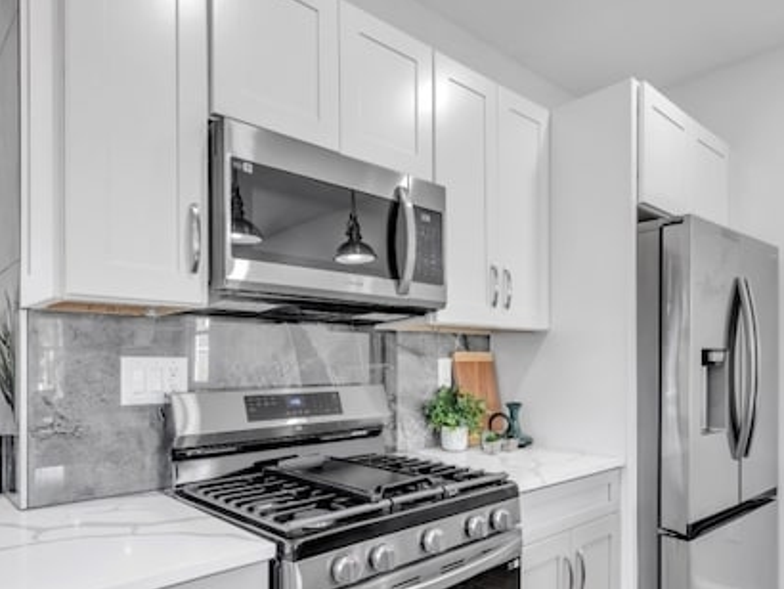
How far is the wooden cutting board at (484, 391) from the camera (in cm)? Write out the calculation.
Edge pixels: (459, 350), (477, 443)
Actual size ≈ 42.4 cm
Apparent size = √((477 - 459)² + (443 - 350)²) = 95 px
Focal length ≈ 600 px
Depth = focal length · actual size / apparent size = 600 · 42.4 / 95 = 267.8 cm
